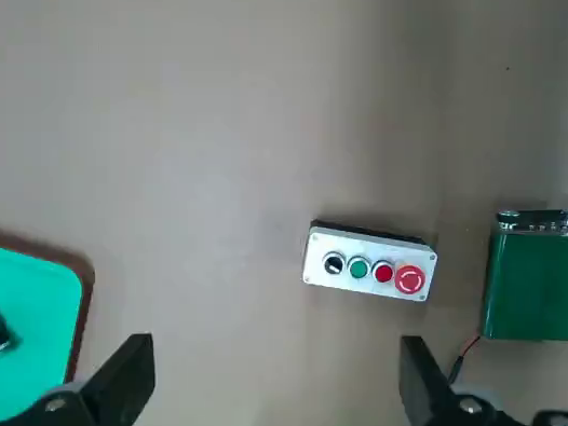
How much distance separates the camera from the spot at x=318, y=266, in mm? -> approx. 555 millimeters
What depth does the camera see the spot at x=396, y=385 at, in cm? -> approx. 66.4 centimeters
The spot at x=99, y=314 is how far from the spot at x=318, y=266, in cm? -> approx. 35.4 centimeters
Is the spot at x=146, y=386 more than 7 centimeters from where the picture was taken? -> yes
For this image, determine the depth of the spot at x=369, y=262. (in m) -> approx. 0.551 meters
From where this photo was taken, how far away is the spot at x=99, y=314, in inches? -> approx. 25.8 inches
